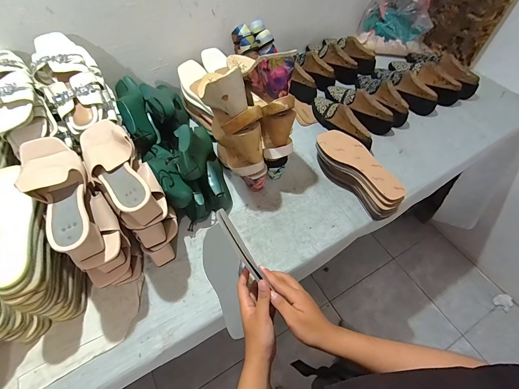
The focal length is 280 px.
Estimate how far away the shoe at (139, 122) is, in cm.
75.3
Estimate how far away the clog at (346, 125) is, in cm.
81.2
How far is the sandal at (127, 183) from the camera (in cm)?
51.9
